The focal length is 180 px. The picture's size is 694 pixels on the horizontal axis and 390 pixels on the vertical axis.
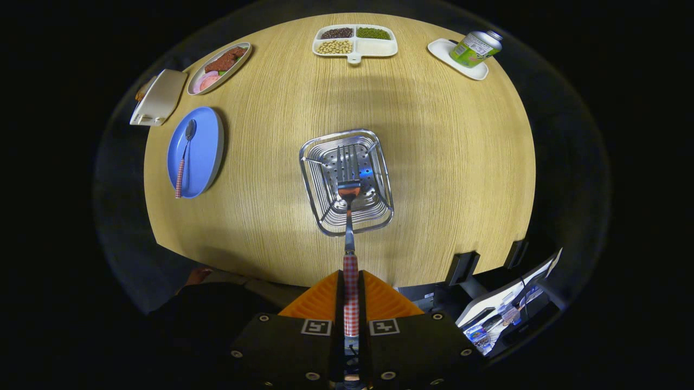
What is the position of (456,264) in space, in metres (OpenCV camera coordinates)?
(0.195, 0.133, 0.273)

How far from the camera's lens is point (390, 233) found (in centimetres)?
27.5

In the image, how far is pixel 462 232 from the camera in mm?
270

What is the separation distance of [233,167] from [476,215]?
1.464 feet

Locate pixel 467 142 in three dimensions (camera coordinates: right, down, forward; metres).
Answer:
(0.191, -0.113, 0.234)

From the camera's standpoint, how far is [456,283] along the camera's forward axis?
0.911 feet

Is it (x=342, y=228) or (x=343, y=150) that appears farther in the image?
(x=342, y=228)

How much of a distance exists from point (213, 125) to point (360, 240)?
0.372 m

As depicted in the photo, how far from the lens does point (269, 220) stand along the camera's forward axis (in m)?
0.284

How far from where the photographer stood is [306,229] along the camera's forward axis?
0.932 feet

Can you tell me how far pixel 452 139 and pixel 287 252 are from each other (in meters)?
0.361

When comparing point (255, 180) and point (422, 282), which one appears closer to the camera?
point (255, 180)

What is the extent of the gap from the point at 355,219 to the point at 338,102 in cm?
21.0

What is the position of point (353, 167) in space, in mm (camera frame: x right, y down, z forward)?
(2, -56, 246)

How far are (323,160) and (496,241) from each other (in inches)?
14.91

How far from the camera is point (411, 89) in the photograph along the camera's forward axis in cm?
22.0

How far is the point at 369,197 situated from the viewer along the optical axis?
0.851ft

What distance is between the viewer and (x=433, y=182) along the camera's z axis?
252mm

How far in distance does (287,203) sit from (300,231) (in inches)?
2.27

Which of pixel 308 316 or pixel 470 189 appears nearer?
pixel 308 316

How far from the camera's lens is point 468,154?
9.37 inches
